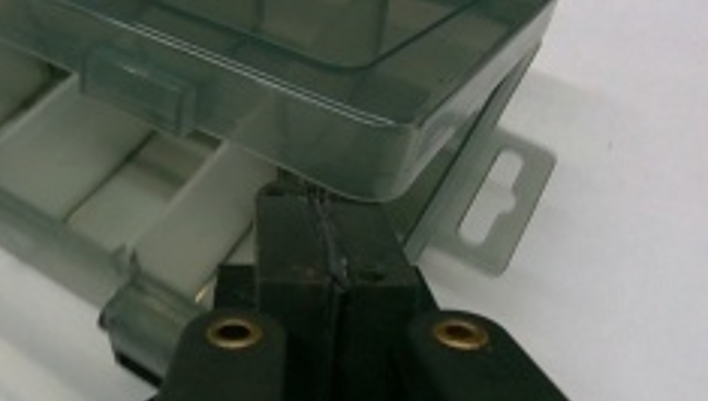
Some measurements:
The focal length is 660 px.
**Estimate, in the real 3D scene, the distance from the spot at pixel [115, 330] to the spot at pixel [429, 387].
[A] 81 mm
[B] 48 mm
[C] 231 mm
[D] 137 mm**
[A]

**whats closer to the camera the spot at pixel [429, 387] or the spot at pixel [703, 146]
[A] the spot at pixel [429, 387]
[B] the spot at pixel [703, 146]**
[A]

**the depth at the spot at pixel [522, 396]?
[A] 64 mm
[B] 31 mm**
[A]

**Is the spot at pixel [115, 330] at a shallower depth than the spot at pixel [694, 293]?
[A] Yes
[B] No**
[A]

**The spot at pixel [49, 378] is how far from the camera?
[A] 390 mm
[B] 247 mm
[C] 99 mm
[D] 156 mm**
[D]

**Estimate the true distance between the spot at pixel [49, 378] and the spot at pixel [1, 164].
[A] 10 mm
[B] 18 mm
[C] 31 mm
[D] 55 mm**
[D]

